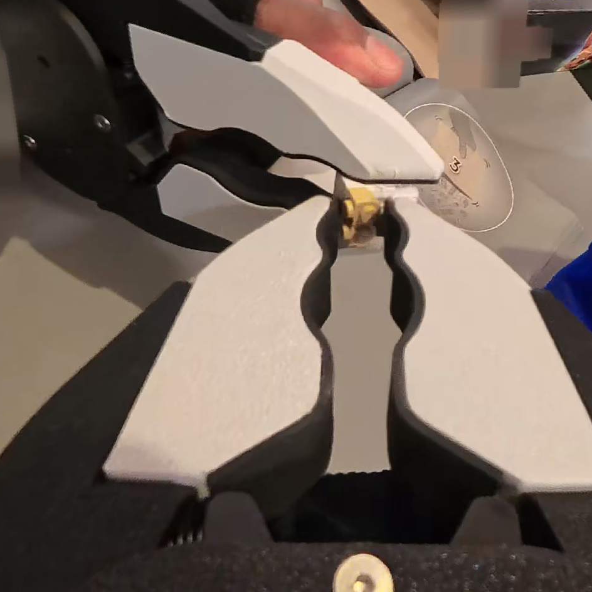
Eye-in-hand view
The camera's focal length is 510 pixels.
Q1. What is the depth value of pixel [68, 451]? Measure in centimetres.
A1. 7.3

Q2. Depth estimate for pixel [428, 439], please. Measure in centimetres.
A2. 7.0

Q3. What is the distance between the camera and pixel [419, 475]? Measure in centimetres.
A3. 7.5

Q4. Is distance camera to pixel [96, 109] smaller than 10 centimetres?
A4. No

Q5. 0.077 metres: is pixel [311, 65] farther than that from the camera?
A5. Yes

